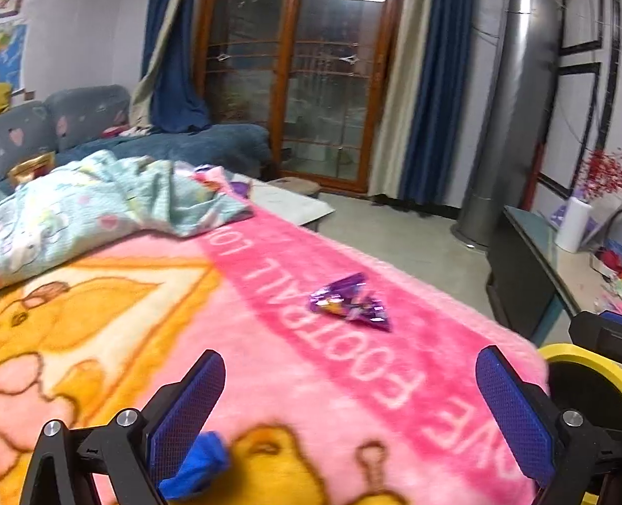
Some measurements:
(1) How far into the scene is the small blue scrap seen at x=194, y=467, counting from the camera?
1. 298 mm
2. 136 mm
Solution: 2.
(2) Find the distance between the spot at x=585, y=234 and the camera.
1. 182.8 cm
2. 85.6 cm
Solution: 2.
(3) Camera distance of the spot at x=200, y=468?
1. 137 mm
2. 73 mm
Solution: 1.
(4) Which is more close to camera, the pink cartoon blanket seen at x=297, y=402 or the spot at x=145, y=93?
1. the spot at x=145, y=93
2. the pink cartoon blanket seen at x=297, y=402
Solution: 2.
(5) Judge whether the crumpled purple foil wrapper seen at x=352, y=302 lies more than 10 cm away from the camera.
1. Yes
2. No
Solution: 1.
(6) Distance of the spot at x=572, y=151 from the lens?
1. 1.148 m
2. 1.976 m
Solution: 1.
